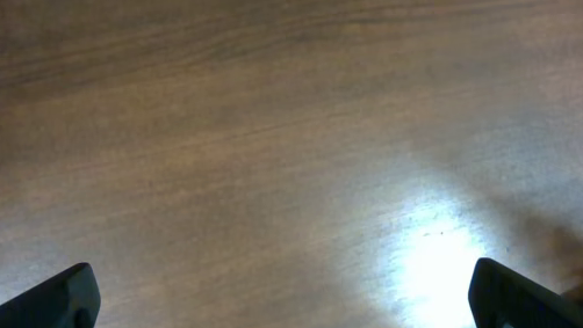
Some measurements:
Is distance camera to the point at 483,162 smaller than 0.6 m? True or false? true
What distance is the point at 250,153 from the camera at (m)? Looks like 0.307 m.
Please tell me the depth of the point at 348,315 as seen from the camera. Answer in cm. I'd say 34.9 cm.
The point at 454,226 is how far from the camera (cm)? 36.1 cm from the camera.
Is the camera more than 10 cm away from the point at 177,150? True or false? true
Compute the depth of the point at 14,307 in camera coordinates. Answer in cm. Looks like 7.0 cm.
